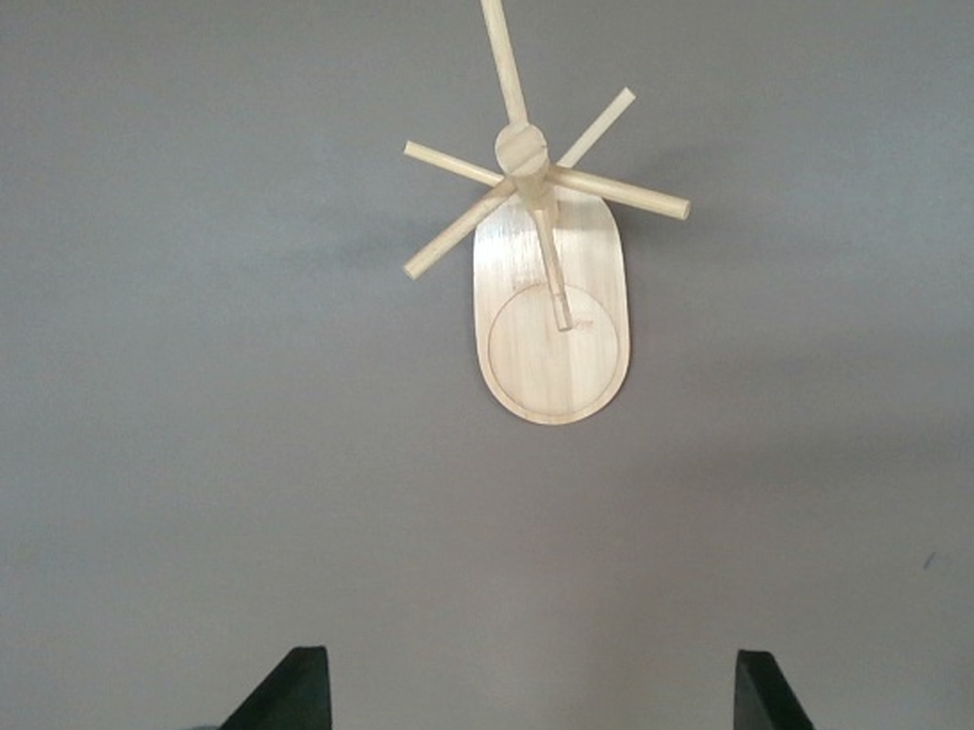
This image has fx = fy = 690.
- Forward gap along the gripper's pointing direction between gripper tips and the rack located at <551, 262>? [cm]
- approximately 33.3 cm
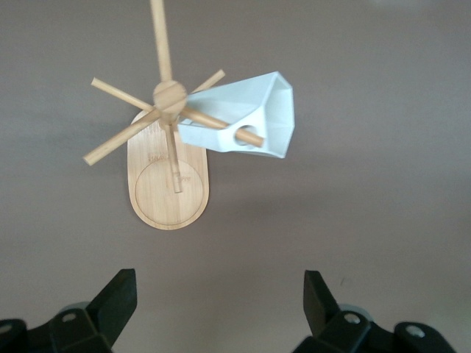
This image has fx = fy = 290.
- Forward gap along the gripper's pointing direction between gripper tips and the cup located at <254, 110>? [cm]
- approximately 9.4 cm
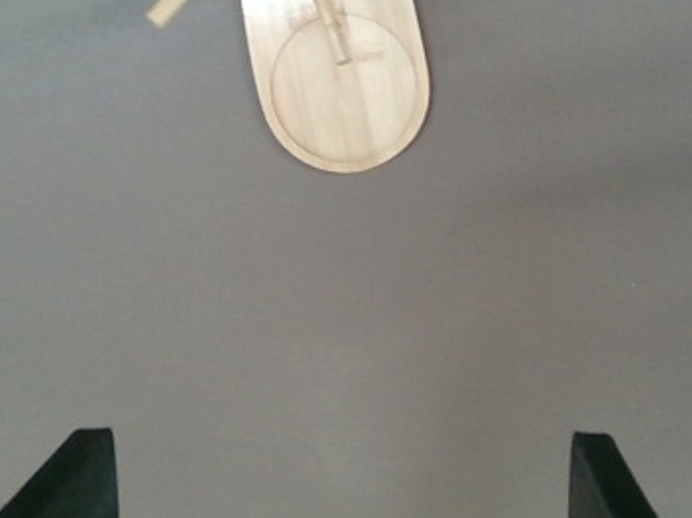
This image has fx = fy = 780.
- Forward gap along the gripper's pointing direction between gripper tips and the rack located at <328, 0>? [cm]
- approximately 35.4 cm
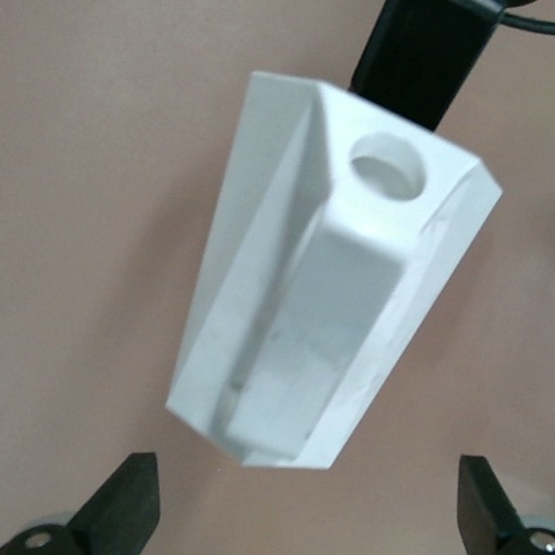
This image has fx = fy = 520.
- Forward gap along the gripper's pointing direction between gripper tips and the cup located at <325, 272>? [cm]
- approximately 0.9 cm
